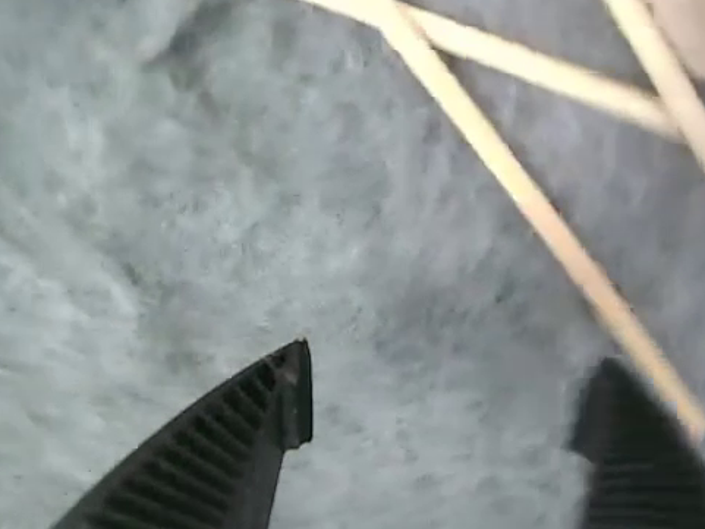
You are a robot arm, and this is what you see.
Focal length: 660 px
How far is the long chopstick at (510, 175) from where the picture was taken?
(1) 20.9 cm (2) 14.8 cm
(2) 14.8 cm
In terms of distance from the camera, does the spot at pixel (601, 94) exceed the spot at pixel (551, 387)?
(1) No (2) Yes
(1) No
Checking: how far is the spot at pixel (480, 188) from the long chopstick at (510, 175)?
0.7 cm
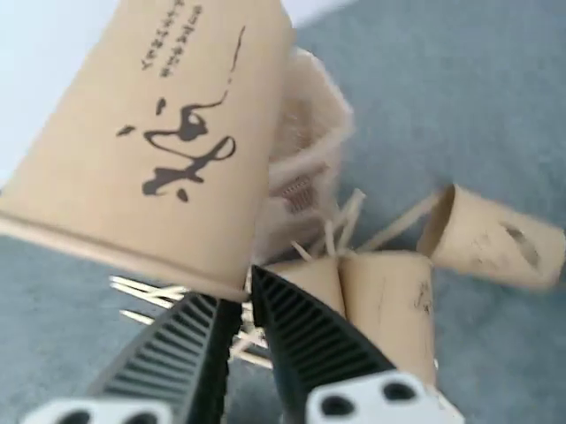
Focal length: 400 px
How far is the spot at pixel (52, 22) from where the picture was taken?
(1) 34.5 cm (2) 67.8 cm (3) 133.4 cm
(1) 34.5 cm
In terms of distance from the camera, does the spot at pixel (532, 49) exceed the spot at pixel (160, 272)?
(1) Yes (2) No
(1) Yes
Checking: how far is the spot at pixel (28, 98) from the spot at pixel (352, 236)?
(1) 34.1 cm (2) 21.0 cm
(1) 34.1 cm
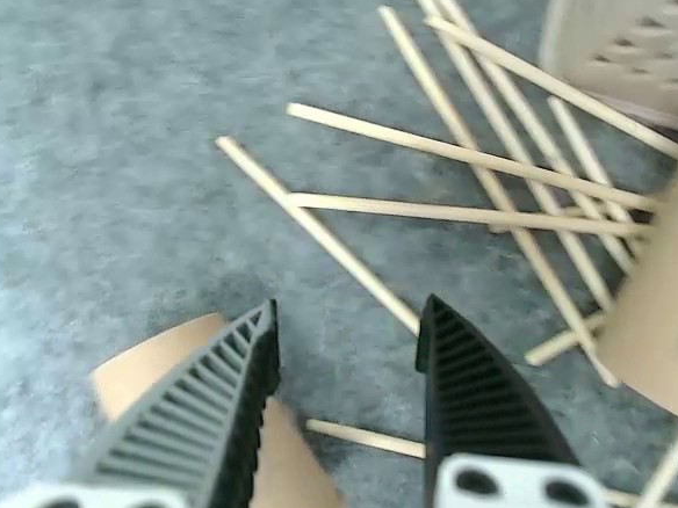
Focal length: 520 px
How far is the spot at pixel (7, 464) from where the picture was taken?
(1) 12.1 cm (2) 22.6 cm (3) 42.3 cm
(2) 22.6 cm
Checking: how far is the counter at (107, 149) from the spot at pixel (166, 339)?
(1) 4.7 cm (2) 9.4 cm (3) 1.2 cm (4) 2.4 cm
(2) 9.4 cm
